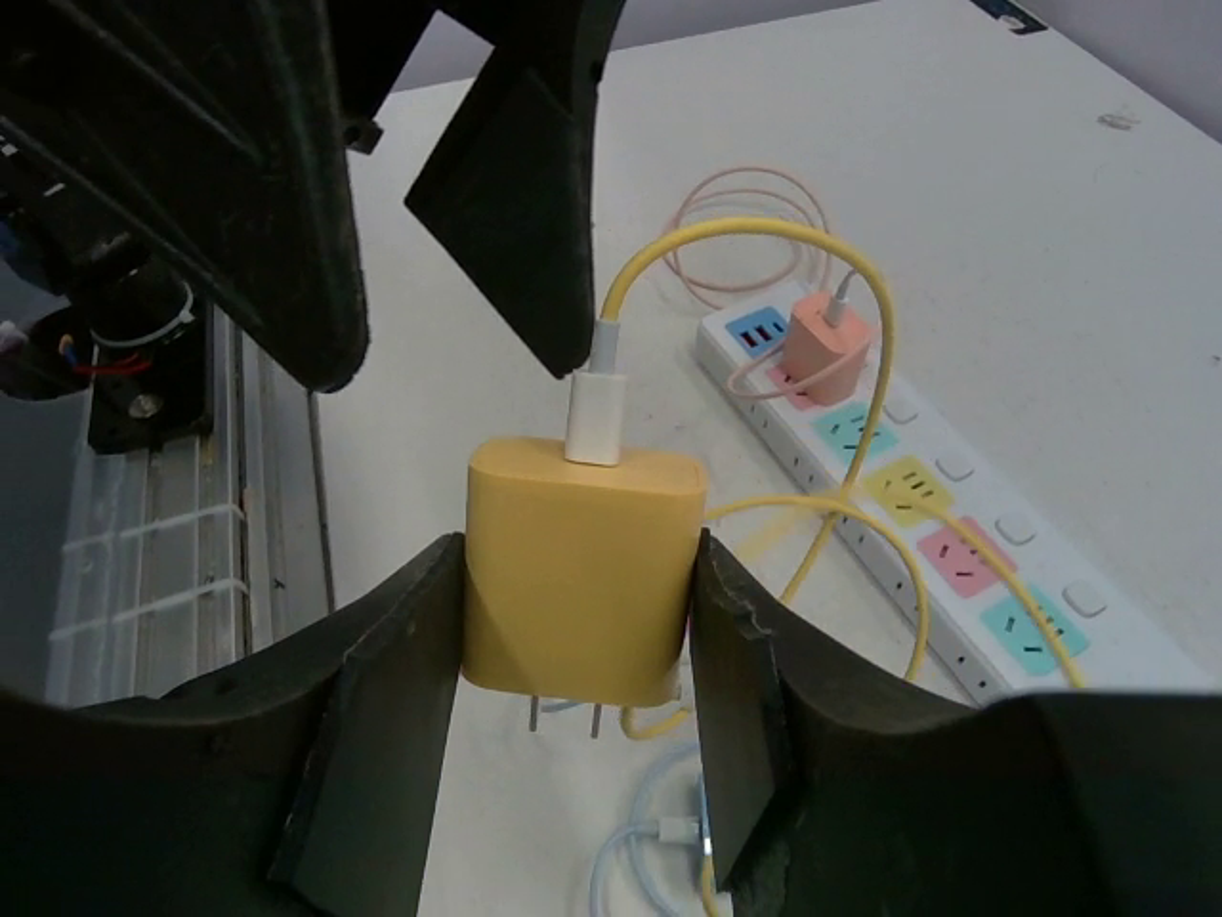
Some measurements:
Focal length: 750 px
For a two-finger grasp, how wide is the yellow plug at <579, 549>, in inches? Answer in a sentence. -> The true width of the yellow plug at <579, 549> is 1.5 inches.
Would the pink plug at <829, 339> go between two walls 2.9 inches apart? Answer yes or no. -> Yes
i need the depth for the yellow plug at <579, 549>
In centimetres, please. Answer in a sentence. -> The z-distance from the camera to the yellow plug at <579, 549> is 12.7 centimetres.
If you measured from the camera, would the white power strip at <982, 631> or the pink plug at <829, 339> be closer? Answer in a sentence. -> Of the white power strip at <982, 631> and the pink plug at <829, 339>, the lower depth value goes to the white power strip.
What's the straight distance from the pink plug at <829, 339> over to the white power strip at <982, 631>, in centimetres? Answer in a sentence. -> The distance separating the pink plug at <829, 339> and the white power strip at <982, 631> is roughly 15.4 centimetres.
